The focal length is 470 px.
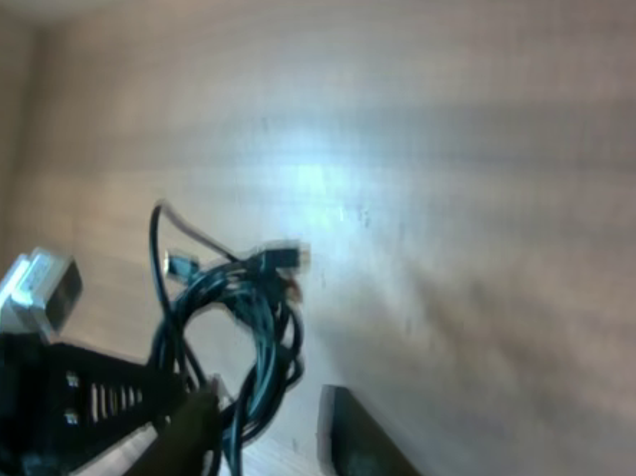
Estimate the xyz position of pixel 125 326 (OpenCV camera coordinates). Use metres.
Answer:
(-0.254, 0.117, 0.594)

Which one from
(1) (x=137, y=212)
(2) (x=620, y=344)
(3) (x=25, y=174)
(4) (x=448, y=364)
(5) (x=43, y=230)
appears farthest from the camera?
(3) (x=25, y=174)

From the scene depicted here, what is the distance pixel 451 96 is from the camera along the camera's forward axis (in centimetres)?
38.7

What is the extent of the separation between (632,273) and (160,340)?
30.1 centimetres

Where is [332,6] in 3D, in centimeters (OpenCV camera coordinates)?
(1.3, -22.8, 45.9)

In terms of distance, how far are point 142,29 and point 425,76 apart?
1.438ft

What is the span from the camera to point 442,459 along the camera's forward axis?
36.4 centimetres

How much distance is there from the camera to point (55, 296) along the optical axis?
28.2cm

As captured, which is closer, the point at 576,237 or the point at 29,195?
the point at 576,237

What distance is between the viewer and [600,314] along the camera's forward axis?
0.320 m

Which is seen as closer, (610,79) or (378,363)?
(610,79)

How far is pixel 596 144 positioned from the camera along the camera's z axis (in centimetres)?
33.0

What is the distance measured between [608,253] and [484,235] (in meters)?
0.078

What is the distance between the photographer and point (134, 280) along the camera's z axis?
0.591 meters

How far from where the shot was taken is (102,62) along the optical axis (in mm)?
685

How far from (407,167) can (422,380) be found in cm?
17.5

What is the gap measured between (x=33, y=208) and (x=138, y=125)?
306 millimetres

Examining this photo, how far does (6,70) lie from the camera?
792 mm

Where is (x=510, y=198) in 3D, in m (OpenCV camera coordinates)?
(0.141, -0.029, 0.356)

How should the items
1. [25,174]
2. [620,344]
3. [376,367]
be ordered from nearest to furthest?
[620,344]
[376,367]
[25,174]

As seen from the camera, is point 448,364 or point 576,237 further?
point 448,364

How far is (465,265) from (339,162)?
0.486 ft

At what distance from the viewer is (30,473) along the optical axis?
0.231m
